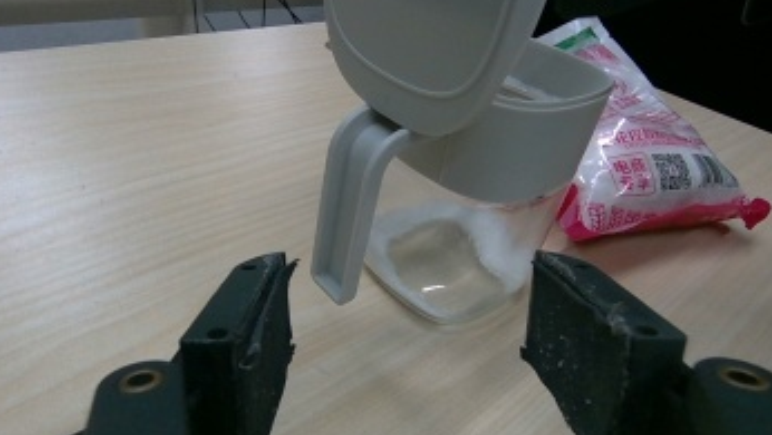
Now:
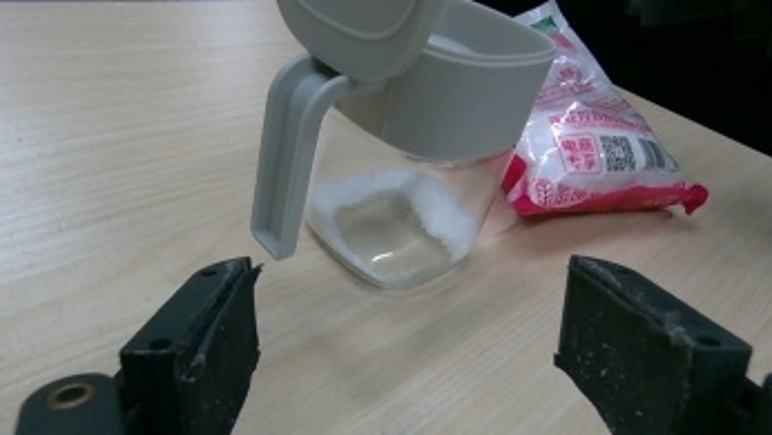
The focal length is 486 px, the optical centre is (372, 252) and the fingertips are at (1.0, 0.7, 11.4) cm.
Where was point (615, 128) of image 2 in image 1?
[668, 145]
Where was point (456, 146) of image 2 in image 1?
[514, 188]
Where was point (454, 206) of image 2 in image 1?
[509, 240]
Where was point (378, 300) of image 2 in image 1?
[436, 336]
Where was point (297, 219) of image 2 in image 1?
[359, 266]
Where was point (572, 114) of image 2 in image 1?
[622, 134]
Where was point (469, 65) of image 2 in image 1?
[530, 112]
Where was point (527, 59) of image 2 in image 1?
[587, 100]
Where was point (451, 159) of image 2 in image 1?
[509, 200]
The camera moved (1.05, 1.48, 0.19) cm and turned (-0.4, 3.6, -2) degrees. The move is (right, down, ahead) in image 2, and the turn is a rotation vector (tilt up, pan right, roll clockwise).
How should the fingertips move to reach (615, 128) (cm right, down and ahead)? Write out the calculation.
In image 1: (668, 145)
Lens distortion: small
Without the rotation = (668, 145) rotated by (0.4, -3.6, 2) degrees = (631, 155)
Parallax in y = 155 - 128 = 27 px
Pixels from centre = 155 - 252 = -97 px
Depth = (focal length × move down - pixels from centre × move ahead) / parallax = (486 × 1.48 - (-97) × 0.19) / 27 = (719.28 - (-18.43)) / 27 = 737.71 / 27 = 27.3 cm
Right of the camera = (x - centre x) × depth / focal length = (615 - 372) × 27.3 / 486 = 13.7 cm
Down from the camera = (y - centre y) × depth / focal length = (128 - 252) × 27.3 / 486 = -7.0 cm
From the fingertips = (right, down, depth) - fingertips = (13.7, -7.0, 27.3) - (1.0, 0.7, 11.4) = (12.7, -7.7, 15.9) cm
Would closing now pinch that exact spot? no
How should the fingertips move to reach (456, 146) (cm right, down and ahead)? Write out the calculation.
In image 1: (514, 188)
Lens distortion: small
Without the rotation = (514, 188) rotated by (0.4, -3.6, 2) degrees = (484, 190)
Parallax in y = 190 - 146 = 44 px
Pixels from centre = 190 - 252 = -62 px
Depth = (focal length × move down - pixels from centre × move ahead) / parallax = (486 × 1.48 - (-62) × 0.19) / 44 = (719.28 - (-11.78)) / 44 = 731.06 / 44 = 16.6 cm
Right of the camera = (x - centre x) × depth / focal length = (456 - 372) × 16.6 / 486 = 2.9 cm
Down from the camera = (y - centre y) × depth / focal length = (146 - 252) × 16.6 / 486 = -3.6 cm
From the fingertips = (right, down, depth) - fingertips = (2.9, -3.6, 16.6) - (1.0, 0.7, 11.4) = (1.9, -4.3, 5.2) cm
Would closing now pinch that exact spot? no
